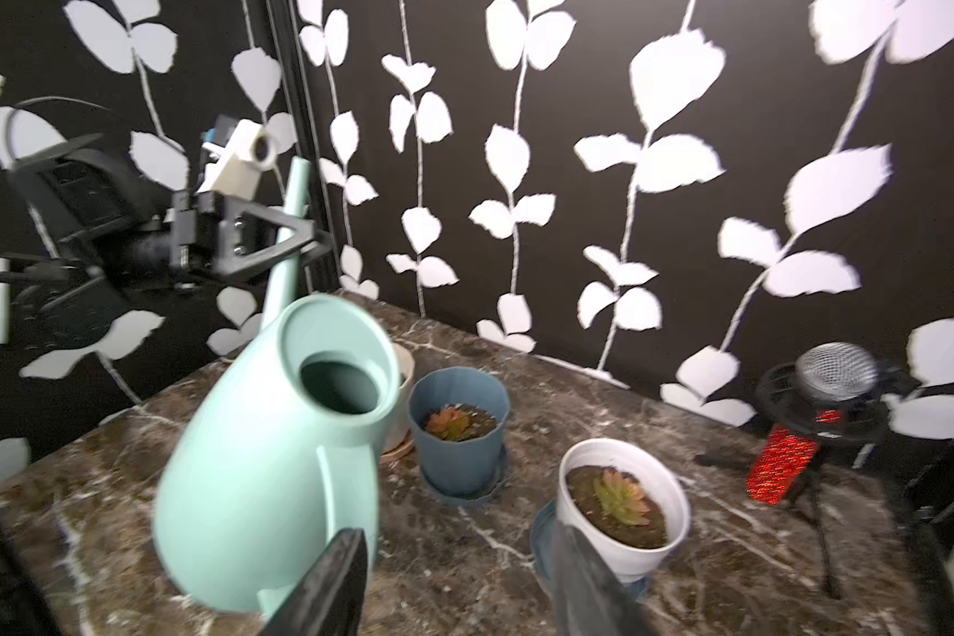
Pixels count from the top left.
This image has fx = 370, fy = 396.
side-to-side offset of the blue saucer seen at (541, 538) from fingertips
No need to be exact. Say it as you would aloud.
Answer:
Right: eleven centimetres
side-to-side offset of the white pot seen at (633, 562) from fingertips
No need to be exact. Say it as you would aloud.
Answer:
Right: seventeen centimetres
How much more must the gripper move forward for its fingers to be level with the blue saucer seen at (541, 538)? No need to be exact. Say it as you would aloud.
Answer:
Twenty-five centimetres
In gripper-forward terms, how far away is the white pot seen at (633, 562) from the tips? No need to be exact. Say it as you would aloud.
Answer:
Seventeen centimetres
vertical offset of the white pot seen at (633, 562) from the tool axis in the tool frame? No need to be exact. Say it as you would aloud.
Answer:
Down: twenty-six centimetres
